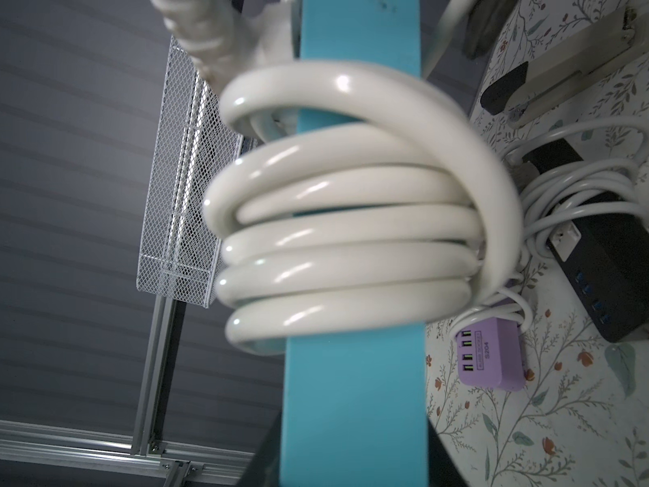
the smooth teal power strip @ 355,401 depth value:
5.3cm
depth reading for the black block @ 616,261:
15.5cm
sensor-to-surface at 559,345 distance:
22.2cm
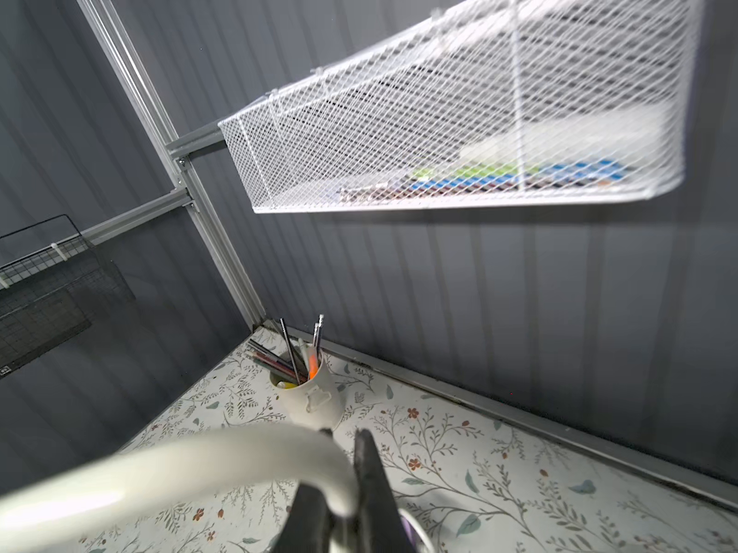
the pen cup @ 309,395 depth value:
46.0cm
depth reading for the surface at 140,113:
63.0cm
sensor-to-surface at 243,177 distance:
36.7cm
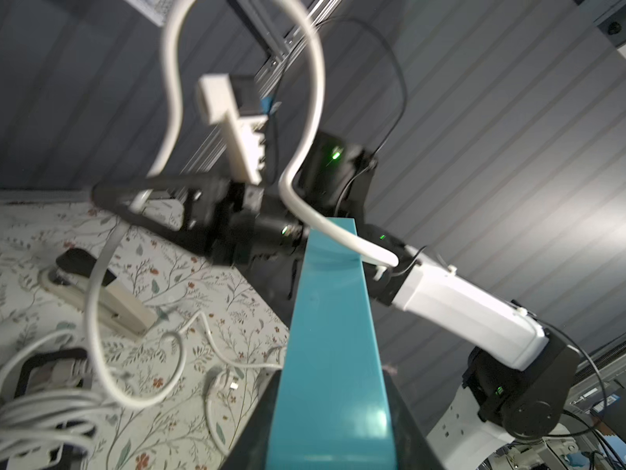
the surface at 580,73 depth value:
51.5cm
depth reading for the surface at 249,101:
22.0cm
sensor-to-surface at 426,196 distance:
61.8cm
